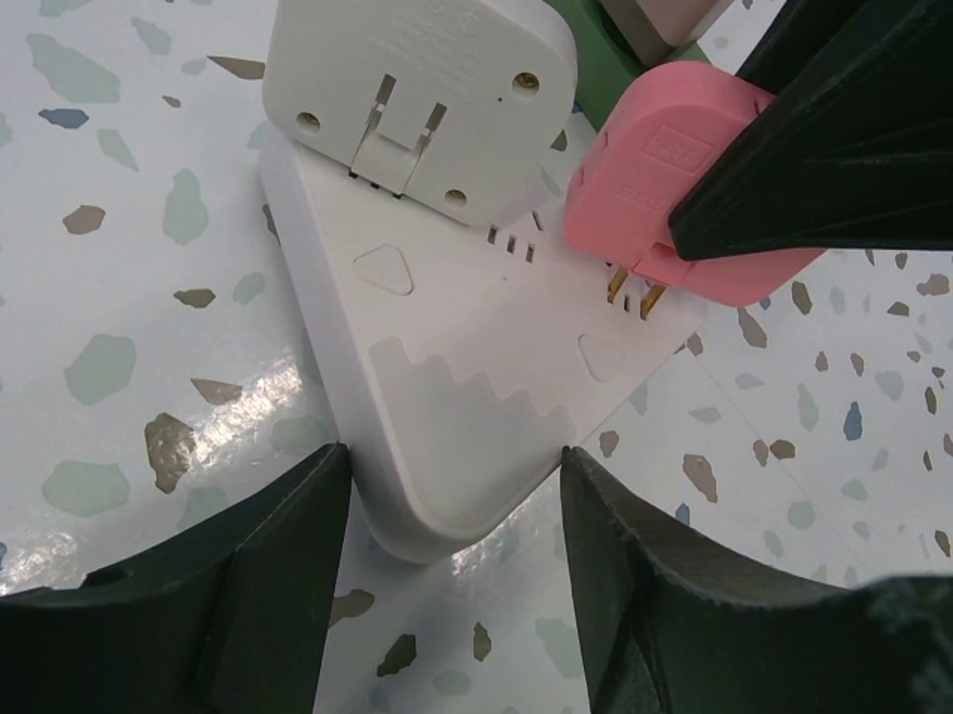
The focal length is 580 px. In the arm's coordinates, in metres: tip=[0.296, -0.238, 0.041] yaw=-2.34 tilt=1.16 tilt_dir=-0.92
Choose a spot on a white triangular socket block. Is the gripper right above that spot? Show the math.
White triangular socket block: pixel (474, 350)
Going straight down, the gripper lands at: (453, 457)
Offset right in the image ~ 0.003 m
Offset up in the image ~ 0.026 m
Image right, in the arm's axes = (cos(yaw), sin(yaw)) = (cos(-2.34), sin(-2.34)) = (-0.696, -0.718)
Image up, in the arm's axes = (-sin(yaw), cos(yaw)) = (0.718, -0.696)
Move = offset right * image right + offset up * image up = 0.003 * (-0.696, -0.718) + 0.026 * (0.718, -0.696) = (0.017, -0.020) m
Goal = tip + move = (0.296, -0.238) + (0.017, -0.020) = (0.313, -0.258) m
Length of the move = sqrt(0.017**2 + (-0.020)**2) = 0.026 m
Lined up (within 0.02 m)? 0.026 >= 0.02, so no
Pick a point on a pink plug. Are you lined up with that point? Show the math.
Pink plug: pixel (679, 115)
Going straight down, the gripper lands at: (453, 457)
Offset right in the image ~ 0.031 m
Offset up in the image ~ 0.067 m
Image right, in the arm's axes = (cos(yaw), sin(yaw)) = (cos(-2.34), sin(-2.34)) = (-0.696, -0.718)
Image up, in the arm's axes = (-sin(yaw), cos(yaw)) = (0.718, -0.696)
Move = offset right * image right + offset up * image up = 0.031 * (-0.696, -0.718) + 0.067 * (0.718, -0.696) = (0.027, -0.069) m
Goal = tip + move = (0.296, -0.238) + (0.027, -0.069) = (0.323, -0.307) m
Length of the move = sqrt(0.027**2 + (-0.069)**2) = 0.074 m
Lined up (within 0.02 m)? 0.074 >= 0.02, so no
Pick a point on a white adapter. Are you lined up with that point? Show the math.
White adapter: pixel (438, 97)
Going straight down, the gripper lands at: (453, 457)
Offset right in the image ~ -0.017 m
Offset up in the image ~ 0.075 m
Image right, in the arm's axes = (cos(yaw), sin(yaw)) = (cos(-2.34), sin(-2.34)) = (-0.696, -0.718)
Image up, in the arm's axes = (-sin(yaw), cos(yaw)) = (0.718, -0.696)
Move = offset right * image right + offset up * image up = -0.017 * (-0.696, -0.718) + 0.075 * (0.718, -0.696) = (0.066, -0.040) m
Goal = tip + move = (0.296, -0.238) + (0.066, -0.040) = (0.362, -0.278) m
Length of the move = sqrt(0.066**2 + (-0.040)**2) = 0.077 m
Lined up (within 0.02 m)? 0.077 >= 0.02, so no
